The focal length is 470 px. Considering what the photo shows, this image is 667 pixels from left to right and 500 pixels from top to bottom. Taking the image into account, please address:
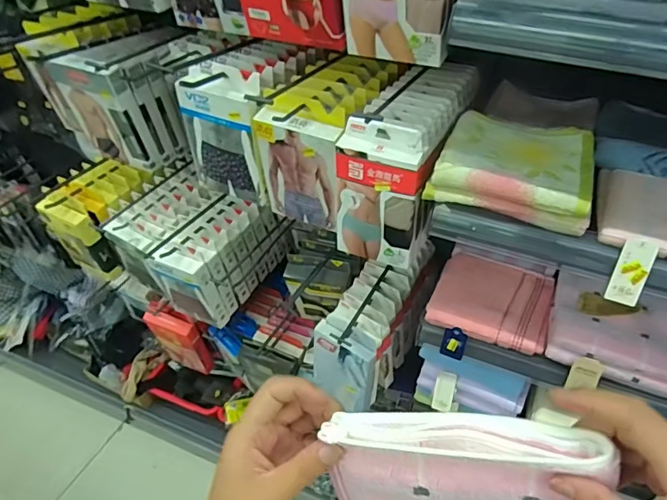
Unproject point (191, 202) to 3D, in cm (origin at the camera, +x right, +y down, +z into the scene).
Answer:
(-32.4, -10.9, 114.2)

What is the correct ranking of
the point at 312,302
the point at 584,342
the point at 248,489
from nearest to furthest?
the point at 248,489, the point at 584,342, the point at 312,302

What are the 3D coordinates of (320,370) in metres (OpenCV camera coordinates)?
(-0.021, 0.230, 0.898)

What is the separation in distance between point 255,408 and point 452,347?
0.501m

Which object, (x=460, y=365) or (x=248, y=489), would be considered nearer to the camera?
(x=248, y=489)

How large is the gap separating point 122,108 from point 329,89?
390mm

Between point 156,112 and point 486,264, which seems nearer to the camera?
point 486,264

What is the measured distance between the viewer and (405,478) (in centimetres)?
29.9

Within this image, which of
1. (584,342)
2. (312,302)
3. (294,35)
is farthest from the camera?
(312,302)

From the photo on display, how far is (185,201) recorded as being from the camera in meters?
1.137

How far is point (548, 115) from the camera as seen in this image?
2.419ft

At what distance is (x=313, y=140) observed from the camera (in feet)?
2.185

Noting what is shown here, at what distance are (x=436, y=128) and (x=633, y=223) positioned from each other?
276 millimetres

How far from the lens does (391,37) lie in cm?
51.9

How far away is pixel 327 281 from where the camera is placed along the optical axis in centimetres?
97.4

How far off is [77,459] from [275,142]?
161.6 centimetres

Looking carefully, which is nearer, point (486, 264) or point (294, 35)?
point (294, 35)

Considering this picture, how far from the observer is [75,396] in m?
1.865

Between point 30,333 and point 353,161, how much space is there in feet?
5.650

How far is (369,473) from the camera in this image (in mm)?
306

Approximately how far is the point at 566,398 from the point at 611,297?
1.143ft

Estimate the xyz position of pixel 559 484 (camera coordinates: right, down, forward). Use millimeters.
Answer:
(130, 135, 255)

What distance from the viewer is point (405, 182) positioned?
0.598 metres
